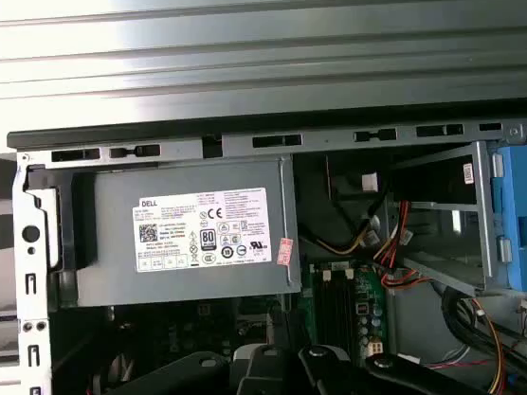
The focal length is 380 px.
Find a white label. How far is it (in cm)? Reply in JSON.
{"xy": [216, 228], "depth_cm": 21.5}
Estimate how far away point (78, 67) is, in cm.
38.0
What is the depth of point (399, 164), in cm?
33.9
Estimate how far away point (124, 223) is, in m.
0.214
